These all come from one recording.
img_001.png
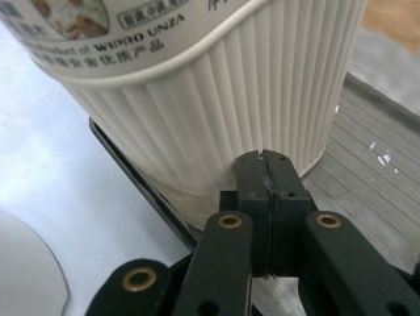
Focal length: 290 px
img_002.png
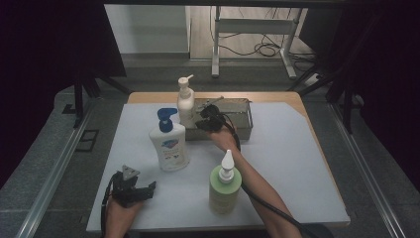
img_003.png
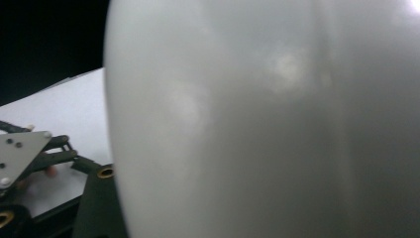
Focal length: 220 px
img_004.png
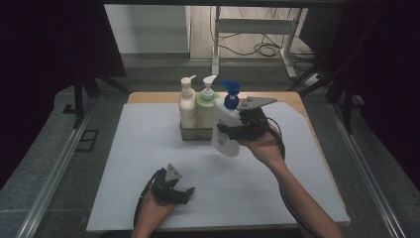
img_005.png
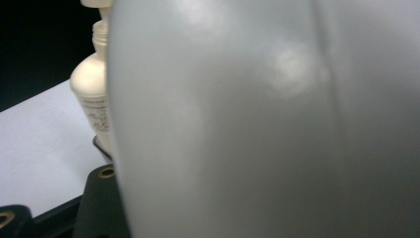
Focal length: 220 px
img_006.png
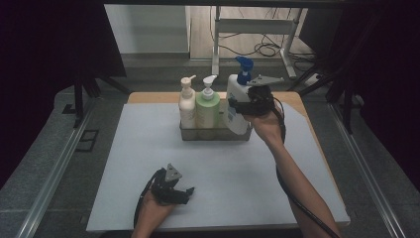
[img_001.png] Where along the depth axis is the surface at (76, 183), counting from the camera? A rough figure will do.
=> Approximately 0.19 m
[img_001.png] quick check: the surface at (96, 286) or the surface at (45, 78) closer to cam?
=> The surface at (96, 286)
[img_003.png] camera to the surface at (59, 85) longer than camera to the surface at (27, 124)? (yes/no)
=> Yes
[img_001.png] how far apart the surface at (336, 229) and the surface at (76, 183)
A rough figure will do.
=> Approximately 0.17 m
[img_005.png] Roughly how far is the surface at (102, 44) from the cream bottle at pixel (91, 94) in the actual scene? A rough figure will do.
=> Approximately 0.05 m
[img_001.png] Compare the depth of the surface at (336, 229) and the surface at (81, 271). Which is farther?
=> The surface at (81, 271)
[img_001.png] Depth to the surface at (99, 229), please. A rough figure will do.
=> Approximately 0.17 m
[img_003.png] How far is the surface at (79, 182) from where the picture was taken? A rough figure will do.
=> Approximately 0.30 m
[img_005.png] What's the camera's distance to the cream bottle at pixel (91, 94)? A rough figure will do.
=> Approximately 0.19 m
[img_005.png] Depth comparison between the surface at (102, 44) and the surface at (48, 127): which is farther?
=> The surface at (48, 127)
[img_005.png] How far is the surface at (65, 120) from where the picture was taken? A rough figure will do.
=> Approximately 0.39 m
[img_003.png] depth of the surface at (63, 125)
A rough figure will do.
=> Approximately 0.36 m
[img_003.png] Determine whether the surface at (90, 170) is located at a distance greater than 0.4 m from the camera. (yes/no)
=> No
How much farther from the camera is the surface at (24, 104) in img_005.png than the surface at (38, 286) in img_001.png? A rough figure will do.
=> 0.27 m
